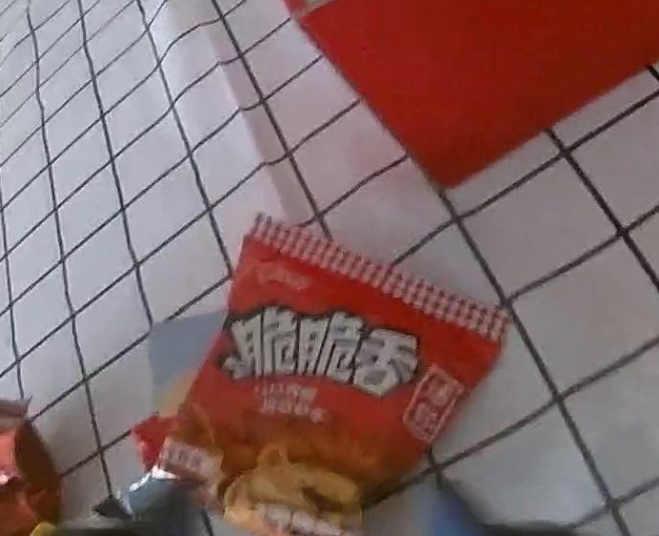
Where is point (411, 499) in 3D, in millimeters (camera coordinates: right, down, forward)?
(27, 76, 224)

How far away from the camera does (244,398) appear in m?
0.21

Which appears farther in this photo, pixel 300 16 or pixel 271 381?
pixel 271 381

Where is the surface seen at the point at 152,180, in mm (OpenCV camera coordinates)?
(-88, -44, 345)

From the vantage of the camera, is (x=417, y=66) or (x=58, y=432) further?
(x=58, y=432)

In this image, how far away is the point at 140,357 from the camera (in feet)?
1.01

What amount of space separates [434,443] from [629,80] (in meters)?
0.15

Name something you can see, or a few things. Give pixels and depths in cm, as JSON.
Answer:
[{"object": "red crisp packet", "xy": [329, 386], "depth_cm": 21.3}]

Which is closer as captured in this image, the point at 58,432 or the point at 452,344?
the point at 452,344

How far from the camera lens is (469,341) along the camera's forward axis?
221 mm

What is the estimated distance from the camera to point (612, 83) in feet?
0.78

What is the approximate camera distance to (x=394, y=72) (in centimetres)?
20.0

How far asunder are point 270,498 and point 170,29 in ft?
0.90

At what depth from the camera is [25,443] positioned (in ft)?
0.87

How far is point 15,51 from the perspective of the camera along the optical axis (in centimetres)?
48.6

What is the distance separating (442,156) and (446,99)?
0.03 metres

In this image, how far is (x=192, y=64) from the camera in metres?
0.36
